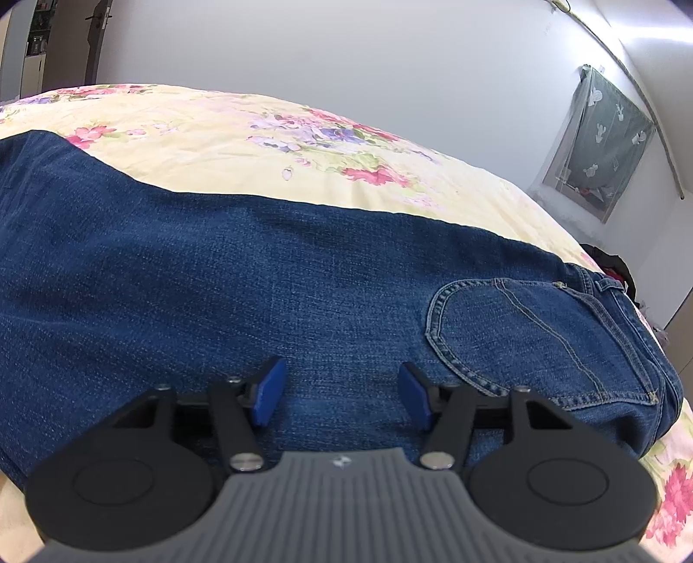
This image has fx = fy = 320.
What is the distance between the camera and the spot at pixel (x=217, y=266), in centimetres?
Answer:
17.5 cm
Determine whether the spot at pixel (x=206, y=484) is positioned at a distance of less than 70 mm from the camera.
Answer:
yes
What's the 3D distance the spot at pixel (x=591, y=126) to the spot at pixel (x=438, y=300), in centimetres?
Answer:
257.0 cm
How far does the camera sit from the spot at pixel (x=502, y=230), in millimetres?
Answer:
420 mm
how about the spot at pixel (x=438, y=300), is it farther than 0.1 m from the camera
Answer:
yes
